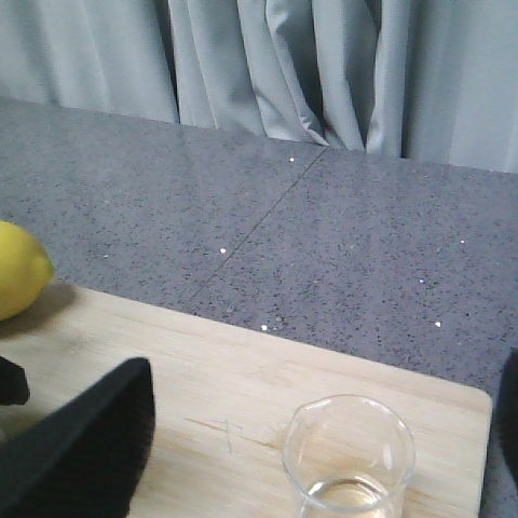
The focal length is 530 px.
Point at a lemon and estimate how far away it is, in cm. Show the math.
Position in the image: (18, 269)
Edge pixels: (18, 227), (18, 312)
Span in the image = 312 - 227 = 85 px
Real span ≈ 5.2 cm
Distance from the camera = focal length * real span / span in the image = 530 * 5.2 / 85 = 32.4 cm
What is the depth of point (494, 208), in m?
0.50
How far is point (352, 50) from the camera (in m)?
0.54
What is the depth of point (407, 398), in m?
0.29
